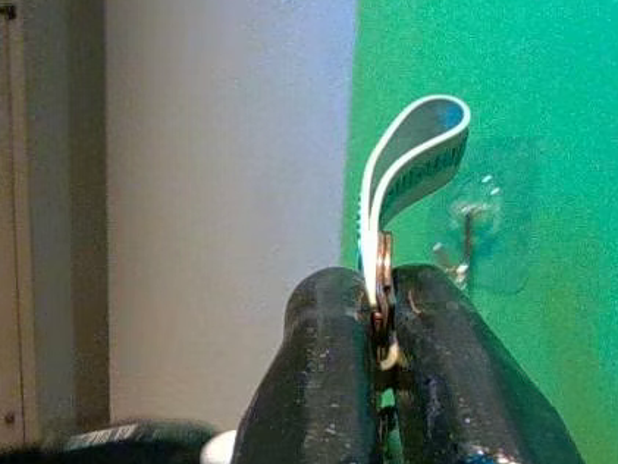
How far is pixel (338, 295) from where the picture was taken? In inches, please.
That's 3.3 inches.
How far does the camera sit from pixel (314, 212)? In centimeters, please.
Its depth is about 35.5 centimeters.
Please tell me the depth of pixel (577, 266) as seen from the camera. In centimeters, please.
18.0 centimeters.
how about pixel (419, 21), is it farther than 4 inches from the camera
yes
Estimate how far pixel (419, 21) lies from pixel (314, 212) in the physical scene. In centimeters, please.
My estimate is 13.4 centimeters.
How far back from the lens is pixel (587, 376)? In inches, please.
6.9 inches from the camera.
